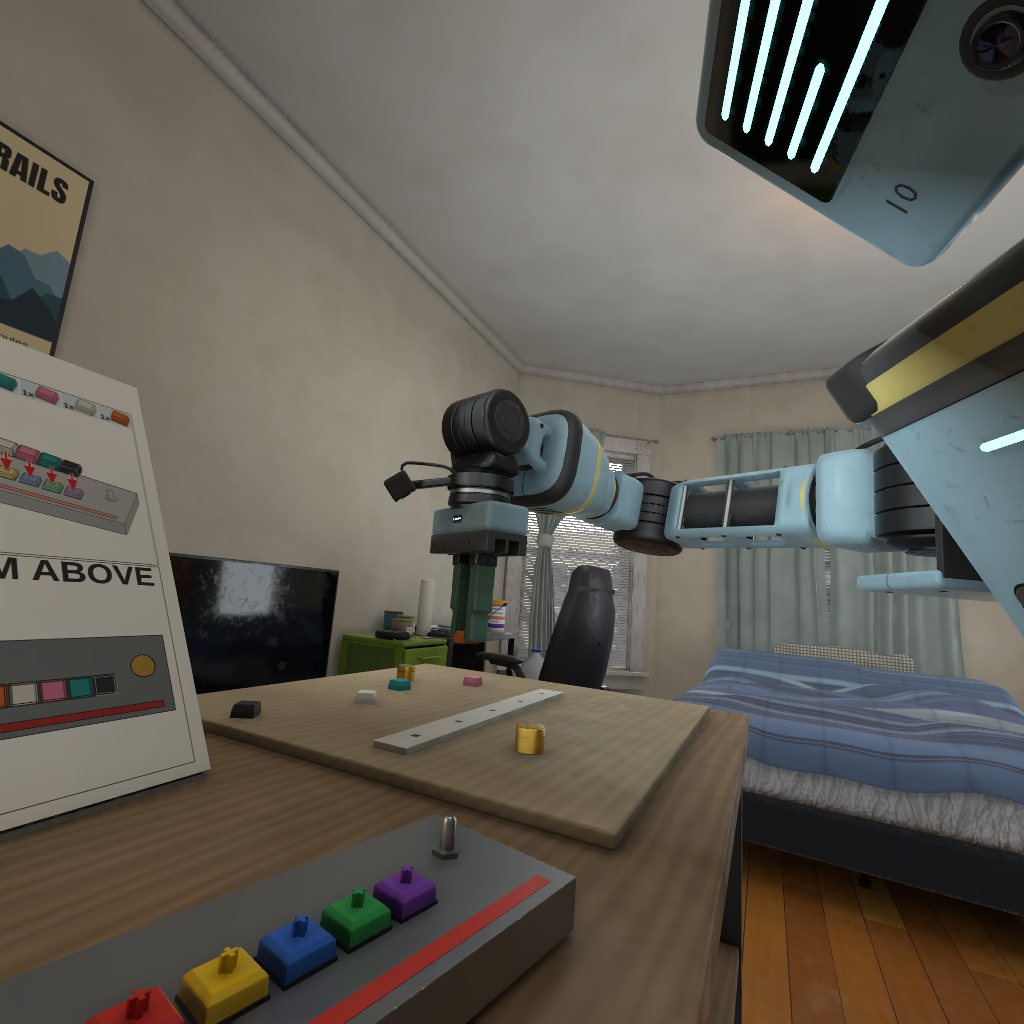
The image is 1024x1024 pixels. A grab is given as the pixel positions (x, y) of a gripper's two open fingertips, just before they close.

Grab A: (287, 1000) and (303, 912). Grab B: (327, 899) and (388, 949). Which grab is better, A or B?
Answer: B

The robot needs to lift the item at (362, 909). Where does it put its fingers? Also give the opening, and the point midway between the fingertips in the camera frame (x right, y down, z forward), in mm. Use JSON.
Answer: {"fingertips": [[263, 923], [336, 984]], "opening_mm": 37, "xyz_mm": [-58, 119, 140]}

